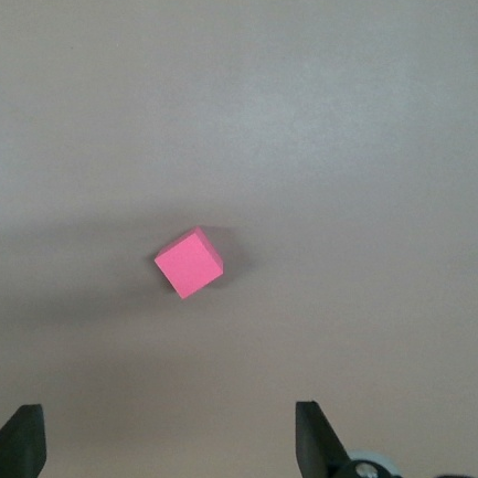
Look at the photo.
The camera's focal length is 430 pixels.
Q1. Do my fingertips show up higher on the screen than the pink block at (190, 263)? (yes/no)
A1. No.

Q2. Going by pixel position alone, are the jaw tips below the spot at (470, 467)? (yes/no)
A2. No.

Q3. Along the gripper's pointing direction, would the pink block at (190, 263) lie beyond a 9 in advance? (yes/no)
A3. Yes.

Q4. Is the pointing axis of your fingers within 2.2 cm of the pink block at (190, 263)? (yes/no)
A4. Yes.

